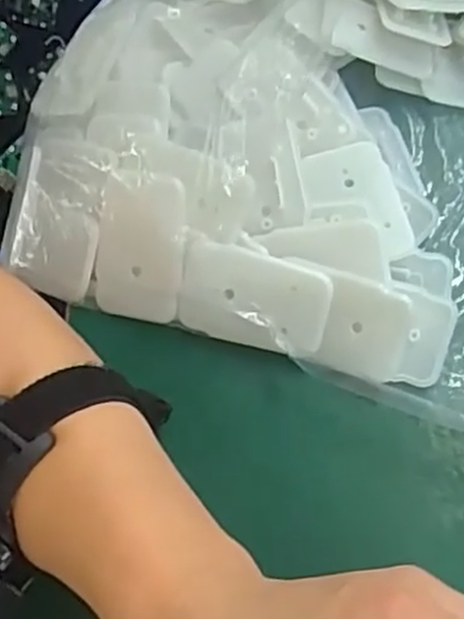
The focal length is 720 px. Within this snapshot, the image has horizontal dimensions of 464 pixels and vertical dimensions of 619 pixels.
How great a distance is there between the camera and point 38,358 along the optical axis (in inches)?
11.30

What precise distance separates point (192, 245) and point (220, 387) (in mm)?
68

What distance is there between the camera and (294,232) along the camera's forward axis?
33.9 centimetres

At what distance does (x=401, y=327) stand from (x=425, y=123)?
141 millimetres

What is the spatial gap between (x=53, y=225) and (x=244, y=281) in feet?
0.34

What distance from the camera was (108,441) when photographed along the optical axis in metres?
0.27

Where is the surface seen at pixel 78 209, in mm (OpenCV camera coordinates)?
(-73, -48, 356)

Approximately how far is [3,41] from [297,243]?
0.35 meters

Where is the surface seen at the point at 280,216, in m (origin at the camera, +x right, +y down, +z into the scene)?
(0.024, -0.045, 0.345)

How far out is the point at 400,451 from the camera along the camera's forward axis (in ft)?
1.06

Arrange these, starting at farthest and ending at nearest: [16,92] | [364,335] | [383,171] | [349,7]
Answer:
[16,92] > [349,7] > [383,171] > [364,335]

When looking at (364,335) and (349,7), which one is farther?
(349,7)

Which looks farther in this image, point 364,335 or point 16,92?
point 16,92

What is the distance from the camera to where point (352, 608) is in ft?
0.65

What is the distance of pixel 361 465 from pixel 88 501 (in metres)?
0.13

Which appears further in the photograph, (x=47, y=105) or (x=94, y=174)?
(x=47, y=105)

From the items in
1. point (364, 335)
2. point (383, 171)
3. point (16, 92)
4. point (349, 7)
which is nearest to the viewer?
point (364, 335)

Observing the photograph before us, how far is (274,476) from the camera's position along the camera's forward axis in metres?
0.33

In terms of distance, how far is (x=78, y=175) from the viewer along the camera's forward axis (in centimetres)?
35.5

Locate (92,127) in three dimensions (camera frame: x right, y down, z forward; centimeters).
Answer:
(-6.8, -9.0, 36.3)

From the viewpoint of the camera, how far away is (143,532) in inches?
9.59

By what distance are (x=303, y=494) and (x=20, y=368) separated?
0.14 metres

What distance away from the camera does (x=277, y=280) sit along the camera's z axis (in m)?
0.33
